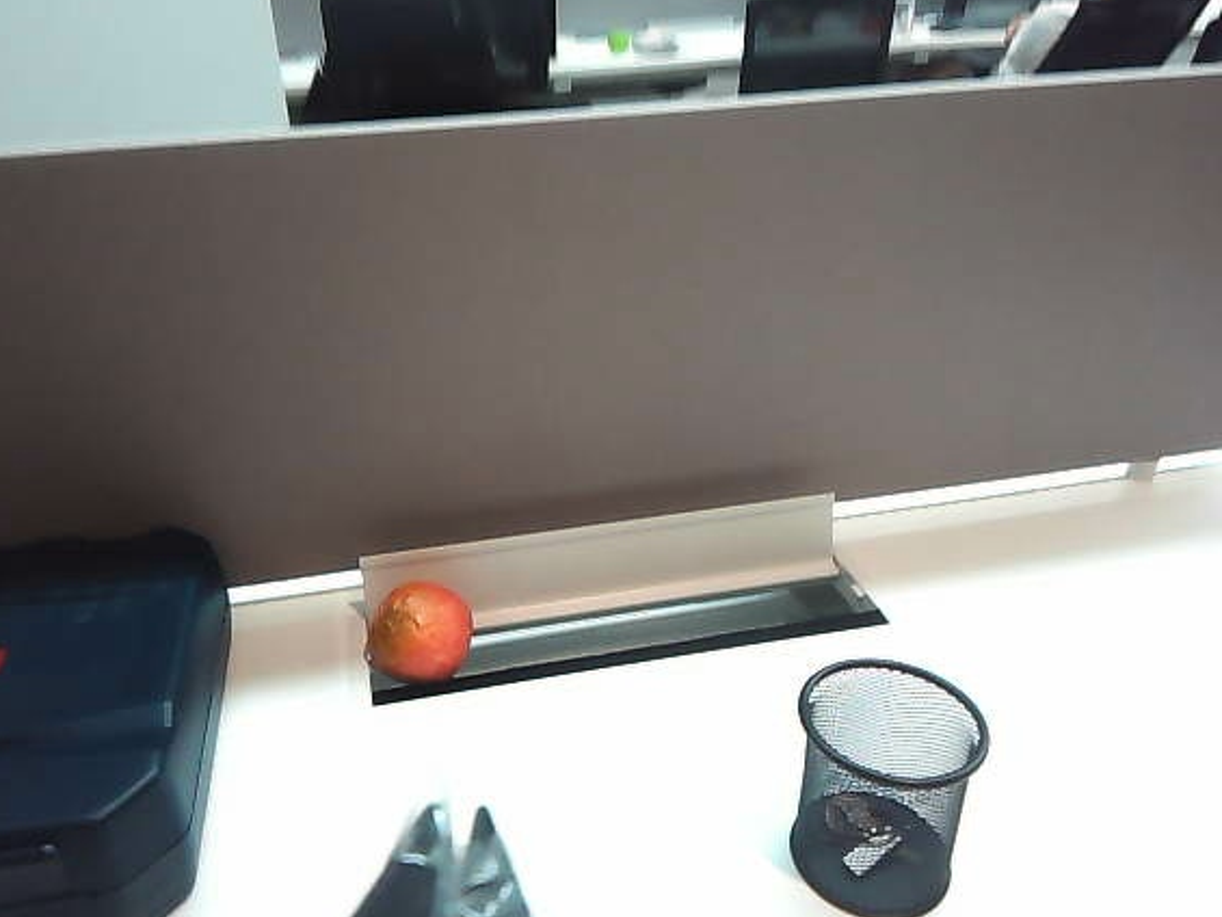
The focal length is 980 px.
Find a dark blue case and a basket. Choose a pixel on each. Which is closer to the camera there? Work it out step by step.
Dark blue case: at (22, 742), depth ≈ 50.8 cm
Basket: at (890, 786), depth ≈ 46.0 cm
Compare the depths: 46.0 < 50.8
Closer: basket
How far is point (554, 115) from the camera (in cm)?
62.4
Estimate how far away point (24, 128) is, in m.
1.874
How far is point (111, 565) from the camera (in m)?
0.652
